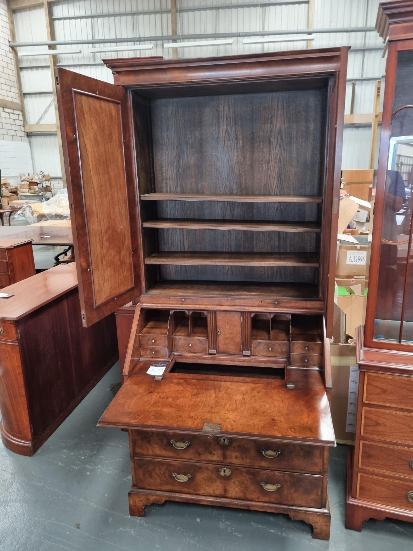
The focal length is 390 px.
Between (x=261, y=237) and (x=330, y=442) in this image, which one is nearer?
(x=330, y=442)

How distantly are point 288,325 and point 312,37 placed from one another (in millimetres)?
6444

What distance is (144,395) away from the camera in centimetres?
168

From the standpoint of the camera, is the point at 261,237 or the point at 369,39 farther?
the point at 369,39

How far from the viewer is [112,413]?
1553 millimetres

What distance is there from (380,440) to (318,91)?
1.59m

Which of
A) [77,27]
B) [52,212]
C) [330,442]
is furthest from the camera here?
[77,27]

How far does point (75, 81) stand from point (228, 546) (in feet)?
6.32

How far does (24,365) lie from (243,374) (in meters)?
1.17

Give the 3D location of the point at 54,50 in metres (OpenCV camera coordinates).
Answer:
(-3.18, -4.72, 8.16)

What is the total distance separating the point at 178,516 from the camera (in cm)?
177

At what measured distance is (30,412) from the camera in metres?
2.15

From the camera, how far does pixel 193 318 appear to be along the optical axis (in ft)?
6.92

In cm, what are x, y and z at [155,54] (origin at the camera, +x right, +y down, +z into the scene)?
(-104, -449, 792)

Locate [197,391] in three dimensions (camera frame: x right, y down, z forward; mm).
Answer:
(-40, 507, 1707)

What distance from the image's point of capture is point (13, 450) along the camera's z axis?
7.27ft

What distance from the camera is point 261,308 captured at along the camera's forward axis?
1.87 m

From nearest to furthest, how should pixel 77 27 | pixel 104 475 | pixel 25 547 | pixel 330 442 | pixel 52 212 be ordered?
pixel 330 442 → pixel 25 547 → pixel 104 475 → pixel 52 212 → pixel 77 27

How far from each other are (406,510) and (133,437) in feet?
3.86

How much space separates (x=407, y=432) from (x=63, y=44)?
31.2ft

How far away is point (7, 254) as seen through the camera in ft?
12.0

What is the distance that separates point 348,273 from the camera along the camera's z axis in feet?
7.97

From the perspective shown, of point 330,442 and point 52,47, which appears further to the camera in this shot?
point 52,47
